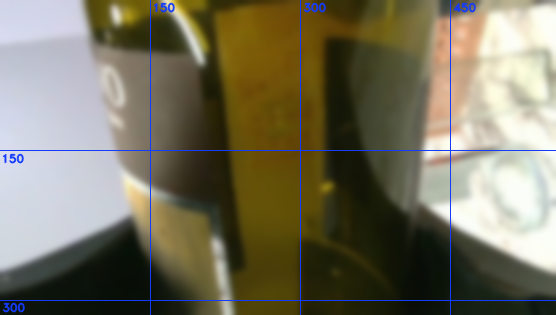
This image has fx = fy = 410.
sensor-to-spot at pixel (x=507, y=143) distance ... 401 millimeters
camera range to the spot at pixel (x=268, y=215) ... 77 millimeters
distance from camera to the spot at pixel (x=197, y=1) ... 64 millimeters
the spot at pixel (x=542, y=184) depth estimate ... 360 millimeters
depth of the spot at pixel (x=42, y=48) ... 791 millimeters
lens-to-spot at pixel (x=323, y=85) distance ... 70 millimeters
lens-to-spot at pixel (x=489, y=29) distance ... 415 millimeters
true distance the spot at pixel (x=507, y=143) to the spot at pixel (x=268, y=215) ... 402 millimeters
